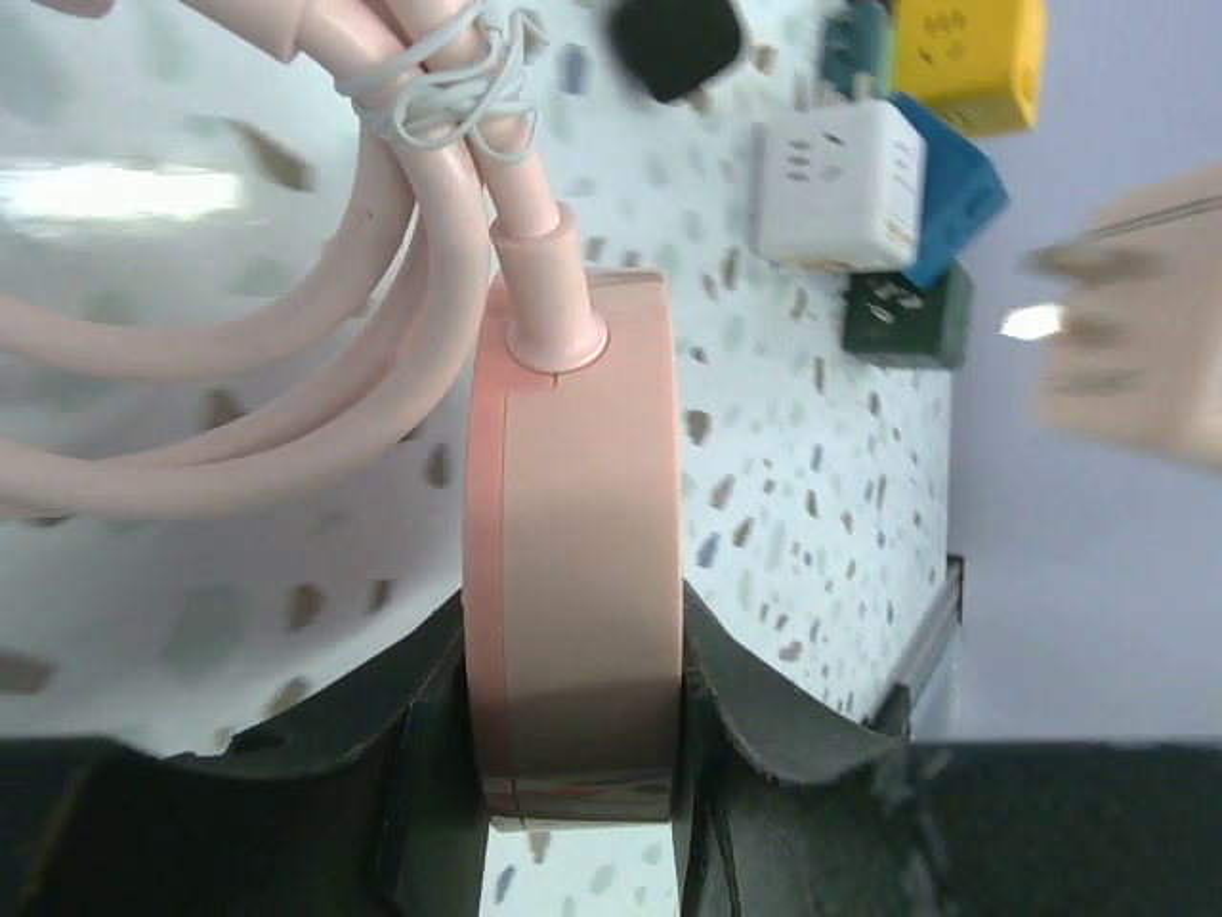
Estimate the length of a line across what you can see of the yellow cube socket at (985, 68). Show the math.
True size ≈ 6.9 cm
Edges: (896, 68), (1041, 68)
Apparent size = 1041 - 896 = 145 px
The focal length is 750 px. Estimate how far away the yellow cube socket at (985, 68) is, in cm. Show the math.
Distance = focal length × true size / apparent size = 750 × 6.9 / 145 = 35.7 cm
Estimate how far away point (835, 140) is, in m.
0.297
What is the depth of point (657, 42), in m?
0.228
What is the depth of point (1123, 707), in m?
0.696
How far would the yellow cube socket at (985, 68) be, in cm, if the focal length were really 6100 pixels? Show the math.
Distance = focal length × true size / apparent size = 6100 × 6.9 / 145 = 290.3 cm
